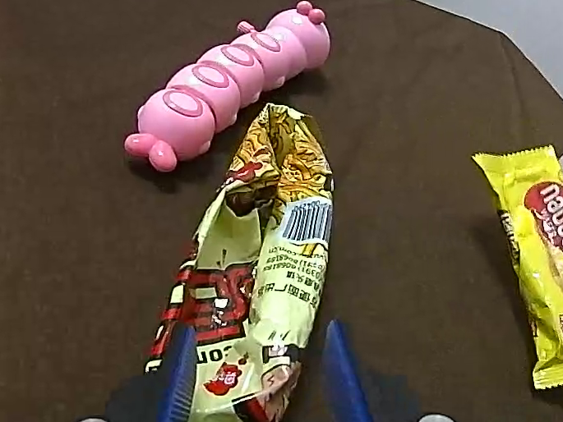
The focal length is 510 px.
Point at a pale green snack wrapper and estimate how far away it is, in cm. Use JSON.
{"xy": [251, 274], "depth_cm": 15.9}
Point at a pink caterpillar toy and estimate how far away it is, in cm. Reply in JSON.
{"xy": [201, 100], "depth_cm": 19.9}
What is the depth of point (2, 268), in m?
0.150
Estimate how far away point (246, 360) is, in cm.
13.9
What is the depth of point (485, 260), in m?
0.237
